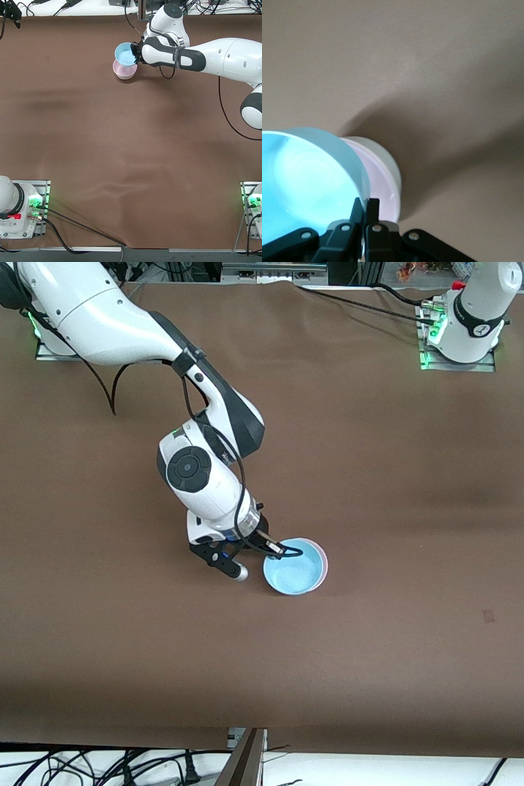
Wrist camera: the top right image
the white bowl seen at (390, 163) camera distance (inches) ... 9
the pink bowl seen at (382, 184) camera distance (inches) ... 9
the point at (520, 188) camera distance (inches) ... 9
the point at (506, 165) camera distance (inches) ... 8
